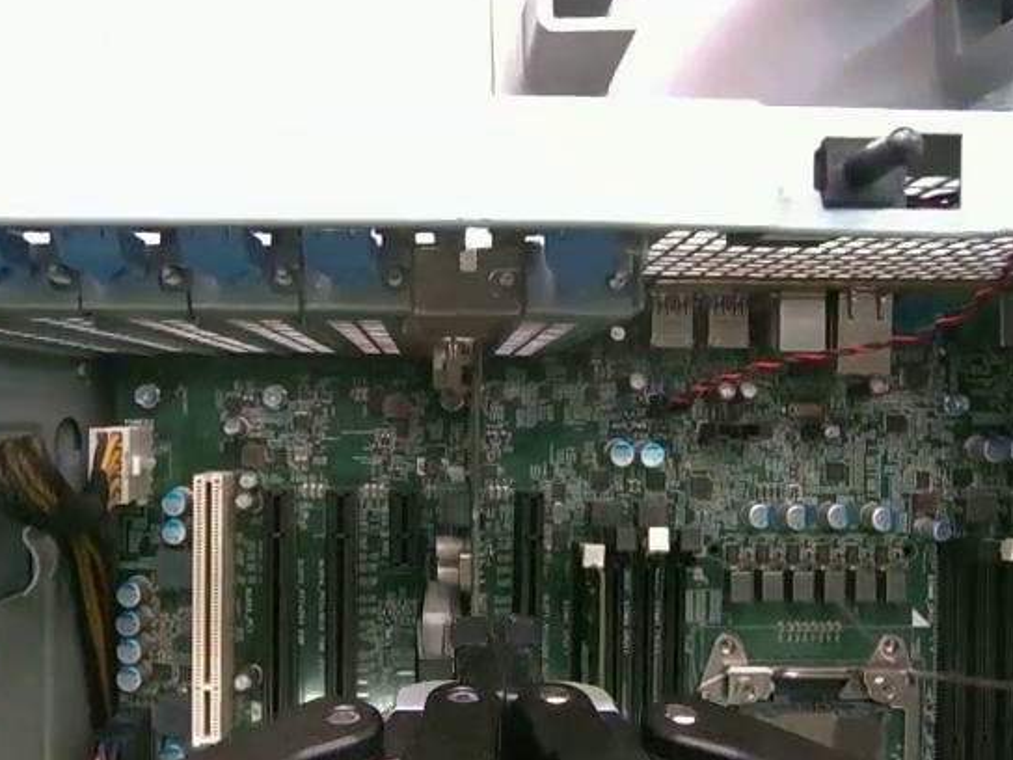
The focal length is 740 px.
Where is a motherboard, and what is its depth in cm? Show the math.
Position in the image: (727, 544)
Opposite edges: (119, 534), (940, 557)
Size in the image = √((940 − 119)² + (557 − 534)²) = 821 px
Real size ≈ 27.4 cm
Depth = focal length × real size ÷ size in the image = 740 × 27.4 ÷ 821 = 24.7 cm
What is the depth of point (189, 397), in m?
0.240
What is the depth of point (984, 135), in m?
0.095
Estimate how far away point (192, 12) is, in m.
0.257
